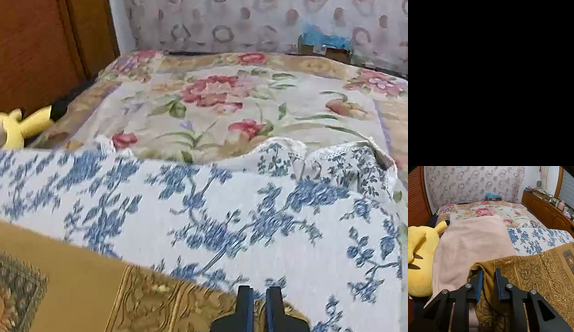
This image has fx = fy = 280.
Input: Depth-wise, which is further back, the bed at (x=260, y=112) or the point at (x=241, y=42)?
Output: The point at (x=241, y=42)
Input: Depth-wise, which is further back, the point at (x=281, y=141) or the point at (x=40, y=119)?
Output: The point at (x=40, y=119)
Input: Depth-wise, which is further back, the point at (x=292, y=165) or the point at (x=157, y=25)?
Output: The point at (x=157, y=25)
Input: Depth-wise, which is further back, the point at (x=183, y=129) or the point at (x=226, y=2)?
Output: The point at (x=226, y=2)
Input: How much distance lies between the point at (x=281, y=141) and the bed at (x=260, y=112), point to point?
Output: ~27cm
